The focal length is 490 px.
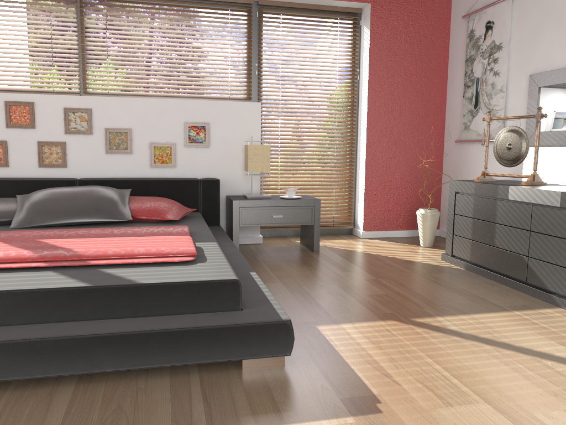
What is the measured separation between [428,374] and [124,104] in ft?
10.1

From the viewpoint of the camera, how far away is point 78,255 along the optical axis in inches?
82.0

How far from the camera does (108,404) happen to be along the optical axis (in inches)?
61.1

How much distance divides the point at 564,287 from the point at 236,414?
1968 millimetres

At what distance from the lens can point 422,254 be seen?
388cm

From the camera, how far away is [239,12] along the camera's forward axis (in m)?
4.31

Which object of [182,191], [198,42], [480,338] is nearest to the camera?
[480,338]

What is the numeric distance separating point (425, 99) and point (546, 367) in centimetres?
319

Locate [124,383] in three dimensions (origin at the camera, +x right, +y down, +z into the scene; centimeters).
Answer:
(-55, 59, 169)

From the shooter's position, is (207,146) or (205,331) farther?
(207,146)

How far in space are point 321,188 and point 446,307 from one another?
7.34ft

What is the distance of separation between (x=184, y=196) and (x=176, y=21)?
1545 mm

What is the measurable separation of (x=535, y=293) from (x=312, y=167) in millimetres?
2371

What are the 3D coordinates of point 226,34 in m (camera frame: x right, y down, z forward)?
(-0.50, -1.57, 4.31)

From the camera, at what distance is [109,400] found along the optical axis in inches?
62.1

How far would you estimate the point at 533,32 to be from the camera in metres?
3.53

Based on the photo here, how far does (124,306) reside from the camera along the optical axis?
179cm

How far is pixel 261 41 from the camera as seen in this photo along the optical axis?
4.33 meters

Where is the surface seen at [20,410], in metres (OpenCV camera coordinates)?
(-0.81, 0.61, 1.51)

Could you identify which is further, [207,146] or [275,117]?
[275,117]

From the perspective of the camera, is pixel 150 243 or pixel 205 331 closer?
pixel 205 331

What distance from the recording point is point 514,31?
3.71 m

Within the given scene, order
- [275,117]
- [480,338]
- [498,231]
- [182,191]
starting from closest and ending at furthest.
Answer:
[480,338]
[498,231]
[182,191]
[275,117]
